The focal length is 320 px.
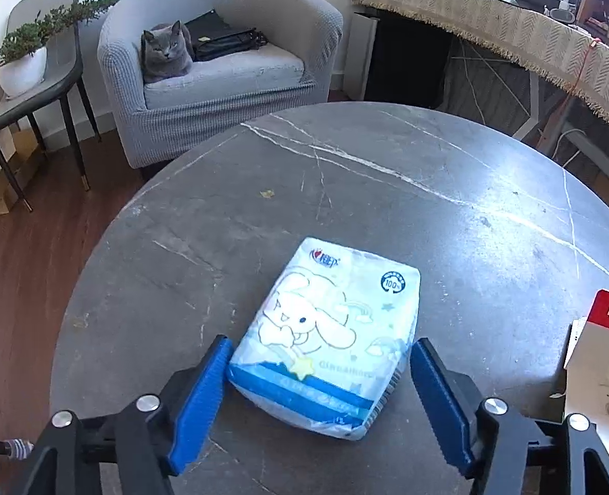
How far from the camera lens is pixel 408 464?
0.314ft

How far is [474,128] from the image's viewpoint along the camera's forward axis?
28.5cm

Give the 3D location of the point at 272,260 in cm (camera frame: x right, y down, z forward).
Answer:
(-1.6, 0.6, 15.7)

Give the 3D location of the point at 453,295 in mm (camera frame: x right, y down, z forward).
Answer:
(77, 24, 149)

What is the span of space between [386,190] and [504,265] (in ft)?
0.297

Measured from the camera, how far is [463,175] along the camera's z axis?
0.222 metres

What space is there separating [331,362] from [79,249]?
0.997 m

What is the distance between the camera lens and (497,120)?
1.168 meters

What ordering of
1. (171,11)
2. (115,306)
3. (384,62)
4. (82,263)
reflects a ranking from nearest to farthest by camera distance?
(115,306) → (82,263) → (171,11) → (384,62)

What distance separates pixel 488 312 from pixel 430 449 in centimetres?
7.9

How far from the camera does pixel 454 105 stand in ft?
4.575

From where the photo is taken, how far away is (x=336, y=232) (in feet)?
0.564

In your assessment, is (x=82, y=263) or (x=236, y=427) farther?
(x=82, y=263)

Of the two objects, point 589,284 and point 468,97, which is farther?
point 468,97

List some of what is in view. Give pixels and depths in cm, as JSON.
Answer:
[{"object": "round grey table", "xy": [476, 238], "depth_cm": 17.6}, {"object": "tissue pack", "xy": [331, 331], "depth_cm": 11.0}]

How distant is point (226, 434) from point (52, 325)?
2.806ft

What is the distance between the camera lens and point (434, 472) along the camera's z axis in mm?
93

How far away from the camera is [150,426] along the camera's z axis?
62 millimetres
